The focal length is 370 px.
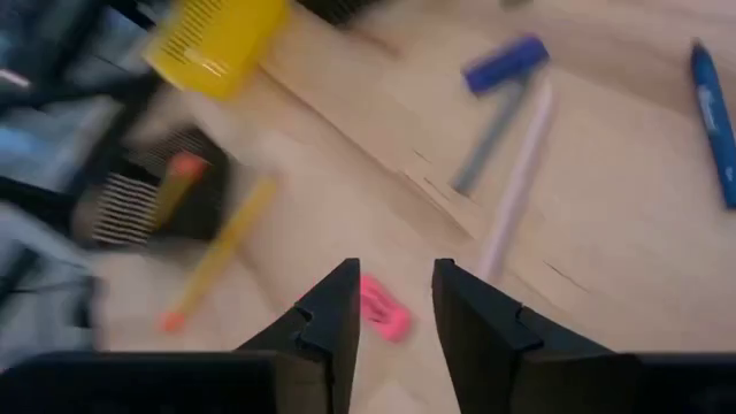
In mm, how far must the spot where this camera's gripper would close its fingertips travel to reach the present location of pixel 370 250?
145

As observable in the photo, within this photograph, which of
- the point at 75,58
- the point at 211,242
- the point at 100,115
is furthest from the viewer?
the point at 75,58

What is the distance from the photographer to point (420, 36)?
292mm

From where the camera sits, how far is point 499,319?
69mm

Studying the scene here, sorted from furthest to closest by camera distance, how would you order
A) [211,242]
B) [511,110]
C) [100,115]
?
[100,115] > [211,242] > [511,110]

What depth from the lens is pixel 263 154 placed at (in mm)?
349

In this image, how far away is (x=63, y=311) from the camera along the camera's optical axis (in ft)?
1.519

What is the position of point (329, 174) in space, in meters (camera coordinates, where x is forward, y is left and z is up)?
(0.296, 0.028, 0.029)

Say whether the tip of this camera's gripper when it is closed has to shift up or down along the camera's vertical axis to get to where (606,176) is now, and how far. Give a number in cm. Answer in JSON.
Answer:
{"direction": "up", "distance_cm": 3.6}

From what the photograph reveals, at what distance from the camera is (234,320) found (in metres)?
0.301

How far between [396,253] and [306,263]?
7.5 centimetres

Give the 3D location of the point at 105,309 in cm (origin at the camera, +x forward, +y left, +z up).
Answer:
(41.4, 29.0, -11.1)

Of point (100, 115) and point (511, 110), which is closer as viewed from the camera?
point (511, 110)

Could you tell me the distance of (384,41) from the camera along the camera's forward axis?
0.312 metres

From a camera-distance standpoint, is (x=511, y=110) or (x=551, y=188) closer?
(x=551, y=188)

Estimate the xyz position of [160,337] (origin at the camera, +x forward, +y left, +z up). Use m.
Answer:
(0.345, 0.190, -0.118)

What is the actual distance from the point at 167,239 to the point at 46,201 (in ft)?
0.911

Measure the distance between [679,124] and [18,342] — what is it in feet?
2.414

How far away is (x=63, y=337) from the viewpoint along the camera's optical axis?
1.452 ft

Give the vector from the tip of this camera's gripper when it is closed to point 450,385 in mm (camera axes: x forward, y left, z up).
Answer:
(90, -35, -75)

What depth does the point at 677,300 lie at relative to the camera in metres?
0.161

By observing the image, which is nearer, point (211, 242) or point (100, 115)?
point (211, 242)

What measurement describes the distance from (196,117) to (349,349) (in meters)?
0.435

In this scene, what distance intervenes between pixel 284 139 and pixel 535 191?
22.0cm

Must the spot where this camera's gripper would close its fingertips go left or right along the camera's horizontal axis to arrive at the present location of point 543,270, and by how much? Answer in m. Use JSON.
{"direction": "right", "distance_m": 0.082}

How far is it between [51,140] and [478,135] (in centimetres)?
68.2

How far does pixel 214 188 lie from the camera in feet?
1.115
